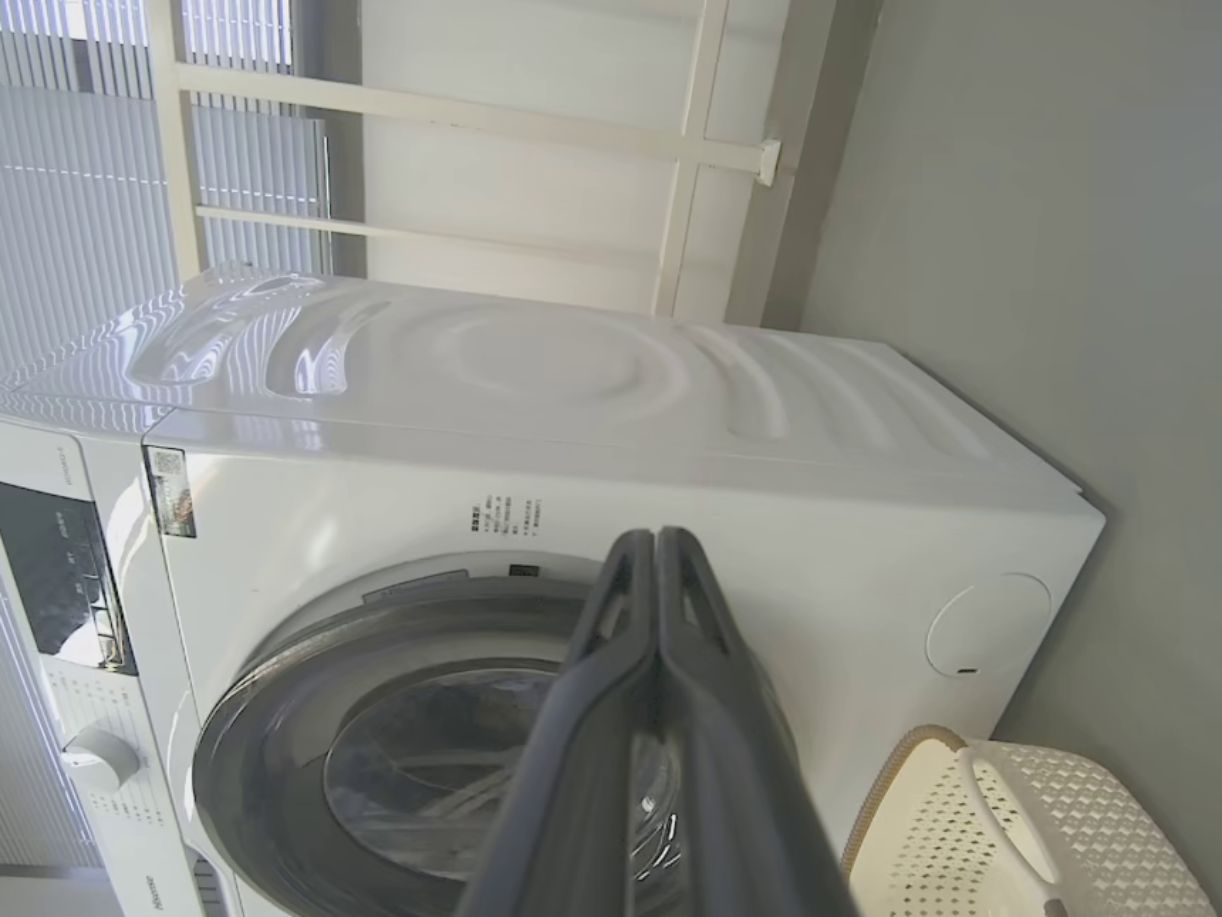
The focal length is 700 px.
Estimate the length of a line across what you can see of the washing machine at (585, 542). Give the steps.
Real size: about 76.9 cm
Endpoints: (42, 681), (1007, 435)
Size in pixels = sqrt((1007 - 42)^2 + (681 - 435)^2) = 996 px
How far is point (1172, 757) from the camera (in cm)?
46.2
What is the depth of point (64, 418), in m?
0.409
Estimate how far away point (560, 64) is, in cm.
107.7
